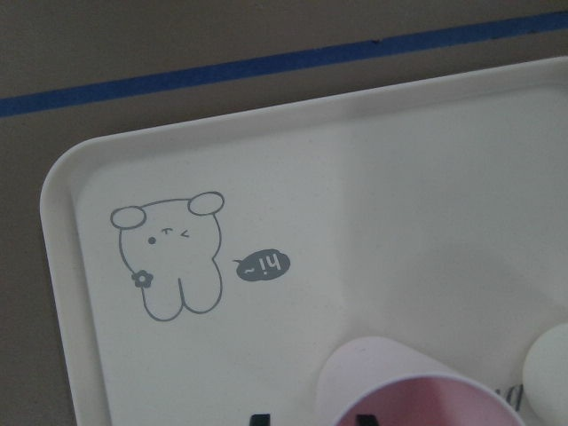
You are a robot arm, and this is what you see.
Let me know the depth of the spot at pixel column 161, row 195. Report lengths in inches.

8.6

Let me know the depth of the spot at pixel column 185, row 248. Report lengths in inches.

8.6

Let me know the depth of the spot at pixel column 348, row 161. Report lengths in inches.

8.7

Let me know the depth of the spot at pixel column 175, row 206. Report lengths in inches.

8.6

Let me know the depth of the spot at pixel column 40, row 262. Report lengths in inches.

8.6

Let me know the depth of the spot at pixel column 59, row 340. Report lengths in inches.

8.5

